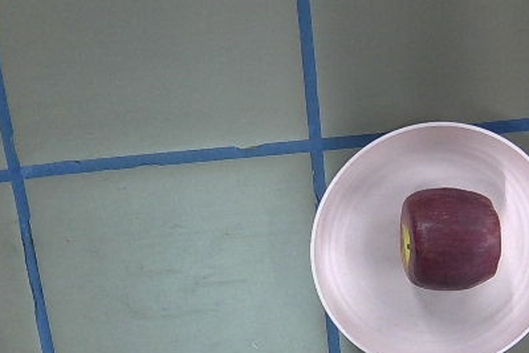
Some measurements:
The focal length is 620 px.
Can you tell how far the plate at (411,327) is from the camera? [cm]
It's 51 centimeters away.
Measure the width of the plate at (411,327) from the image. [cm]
Close to 20 centimeters.
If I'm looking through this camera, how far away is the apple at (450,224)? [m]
It's 0.42 meters away.
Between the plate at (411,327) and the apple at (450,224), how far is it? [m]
I get 0.12 meters.
